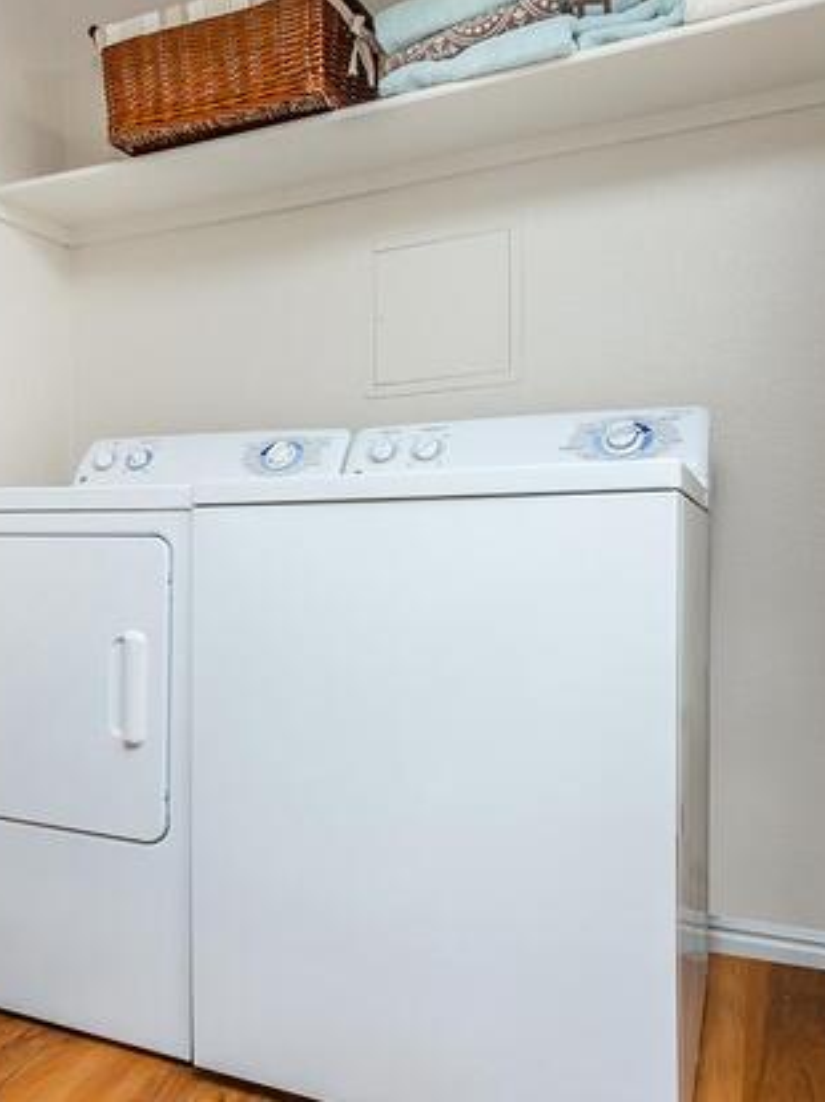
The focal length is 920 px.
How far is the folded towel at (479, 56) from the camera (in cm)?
162.2
